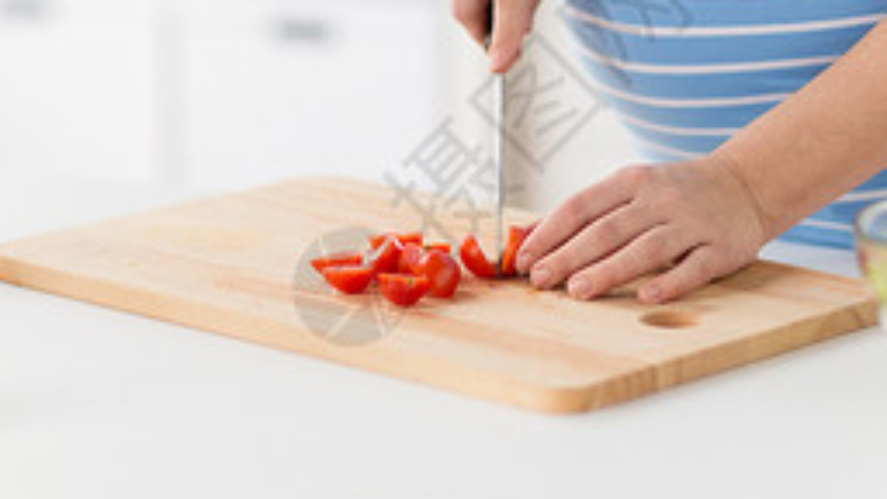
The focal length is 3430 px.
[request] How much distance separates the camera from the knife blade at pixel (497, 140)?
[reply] Maybe 173 cm.
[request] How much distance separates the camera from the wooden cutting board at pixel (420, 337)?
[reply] Maybe 154 cm.
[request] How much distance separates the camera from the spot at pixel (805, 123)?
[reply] Maybe 165 cm.
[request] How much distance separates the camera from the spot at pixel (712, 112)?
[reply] Maybe 184 cm.
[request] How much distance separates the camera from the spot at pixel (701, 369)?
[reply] Maybe 153 cm.
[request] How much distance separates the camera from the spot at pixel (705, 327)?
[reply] Maybe 156 cm.
